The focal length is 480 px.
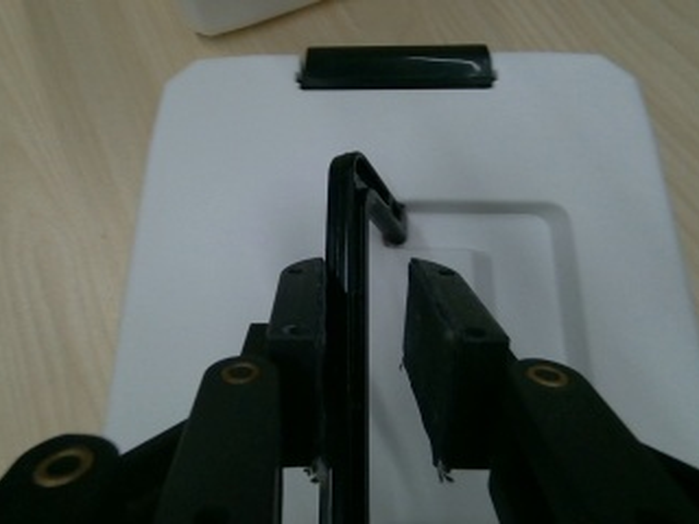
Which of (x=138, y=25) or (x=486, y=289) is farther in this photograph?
(x=138, y=25)

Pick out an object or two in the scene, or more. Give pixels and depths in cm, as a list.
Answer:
- handle (348, 219): 9.5 cm

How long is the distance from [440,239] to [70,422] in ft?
0.47

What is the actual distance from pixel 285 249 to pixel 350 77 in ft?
0.23

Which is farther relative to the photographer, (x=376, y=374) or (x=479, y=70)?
(x=479, y=70)

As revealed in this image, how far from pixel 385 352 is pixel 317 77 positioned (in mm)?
101

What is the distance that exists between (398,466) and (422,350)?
68mm

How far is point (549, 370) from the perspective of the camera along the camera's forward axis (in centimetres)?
7.0

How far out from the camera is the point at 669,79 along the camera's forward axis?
20.8 centimetres

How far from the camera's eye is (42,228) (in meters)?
0.18

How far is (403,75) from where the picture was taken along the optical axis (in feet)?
0.56

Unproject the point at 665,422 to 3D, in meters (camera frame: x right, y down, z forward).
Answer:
(0.088, 0.045, 0.137)

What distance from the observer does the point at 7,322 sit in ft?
0.56

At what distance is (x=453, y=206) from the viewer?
16.0cm

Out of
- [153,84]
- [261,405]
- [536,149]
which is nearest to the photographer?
[261,405]

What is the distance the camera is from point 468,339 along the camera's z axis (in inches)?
2.82

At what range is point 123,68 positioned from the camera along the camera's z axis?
0.681ft

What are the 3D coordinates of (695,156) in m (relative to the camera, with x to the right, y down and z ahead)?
(0.138, -0.042, 0.198)
